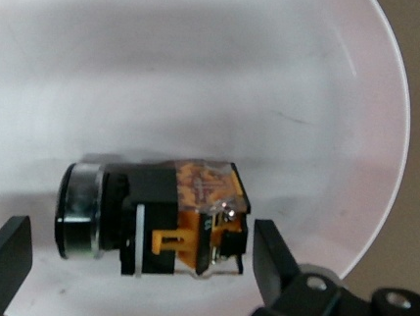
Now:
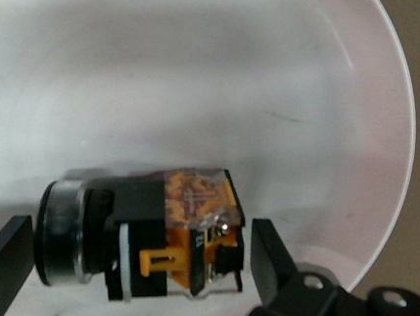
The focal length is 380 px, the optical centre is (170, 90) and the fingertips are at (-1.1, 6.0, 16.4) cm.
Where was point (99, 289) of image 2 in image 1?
[113, 264]
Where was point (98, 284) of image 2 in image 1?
[112, 259]
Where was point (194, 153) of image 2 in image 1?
[203, 146]
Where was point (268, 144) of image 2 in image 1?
[273, 142]
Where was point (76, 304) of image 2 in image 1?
[90, 278]
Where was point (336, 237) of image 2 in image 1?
[331, 230]
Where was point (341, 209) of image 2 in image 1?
[336, 206]
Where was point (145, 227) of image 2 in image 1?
[159, 209]
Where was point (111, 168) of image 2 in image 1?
[125, 155]
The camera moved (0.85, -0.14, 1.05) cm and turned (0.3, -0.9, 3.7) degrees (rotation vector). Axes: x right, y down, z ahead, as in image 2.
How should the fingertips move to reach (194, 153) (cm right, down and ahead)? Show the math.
In image 1: (203, 146)
Lens distortion: small
Corrected for the turn = (203, 146) rotated by (-0.3, 0.9, -3.7) degrees = (213, 146)
Shift in x = 213 - 194 = 19 px
Pixels from centre = 213 - 170 = 43 px
Depth = (focal length × move right - pixels from centre × move ahead) / shift = (380 × 0.85 - 43 × 1.05) / 19 = (323 - 45.15) / 19 = 277.85 / 19 = 14.6 cm
Right of the camera = (x - centre x) × depth / focal length = (194 - 170) × 14.6 / 380 = 0.9 cm
Down from the camera = (y - centre y) × depth / focal length = (153 - 90) × 14.6 / 380 = 2.4 cm
Offset = (right, down, depth) - fingertips = (0.9, 2.4, 14.6) - (-1.1, 6.0, 16.4) = (2.0, -3.6, -1.8) cm
Between the fingers? no
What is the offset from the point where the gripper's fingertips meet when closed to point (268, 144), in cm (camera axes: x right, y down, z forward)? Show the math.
In image 1: (273, 142)
Lens distortion: small
Corrected for the turn = (273, 142) rotated by (-0.3, 0.9, -3.7) degrees = (283, 137)
Shift in x = 283 - 268 = 15 px
Pixels from centre = 283 - 170 = 113 px
Depth = (focal length × move right - pixels from centre × move ahead) / shift = (380 × 0.85 - 113 × 1.05) / 15 = (323 - 118.65) / 15 = 204.35 / 15 = 13.6 cm
Right of the camera = (x - centre x) × depth / focal length = (268 - 170) × 13.6 / 380 = 3.5 cm
Down from the camera = (y - centre y) × depth / focal length = (144 - 90) × 13.6 / 380 = 1.9 cm
Offset = (right, down, depth) - fingertips = (3.5, 1.9, 13.6) - (-1.1, 6.0, 16.4) = (4.6, -4.1, -2.8) cm
Between the fingers? no
